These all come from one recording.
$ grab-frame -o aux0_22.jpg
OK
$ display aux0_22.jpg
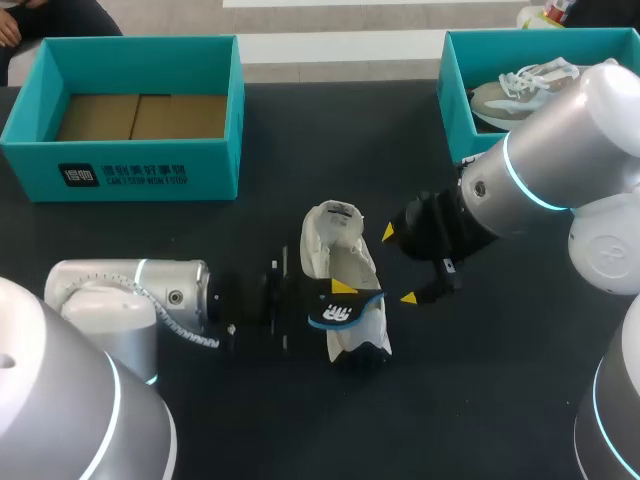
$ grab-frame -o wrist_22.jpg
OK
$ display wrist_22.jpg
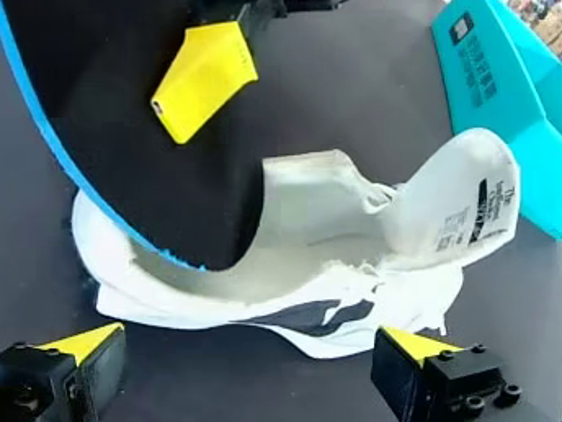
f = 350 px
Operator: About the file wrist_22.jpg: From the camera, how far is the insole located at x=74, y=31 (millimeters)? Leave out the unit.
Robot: 63
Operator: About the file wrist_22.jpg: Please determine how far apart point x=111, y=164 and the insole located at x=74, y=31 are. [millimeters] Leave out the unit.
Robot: 36
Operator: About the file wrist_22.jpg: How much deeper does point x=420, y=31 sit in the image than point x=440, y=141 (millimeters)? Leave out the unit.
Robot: 119
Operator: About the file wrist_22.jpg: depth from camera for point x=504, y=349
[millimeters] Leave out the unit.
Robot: 323
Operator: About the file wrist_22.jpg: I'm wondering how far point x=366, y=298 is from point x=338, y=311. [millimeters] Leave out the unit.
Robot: 18
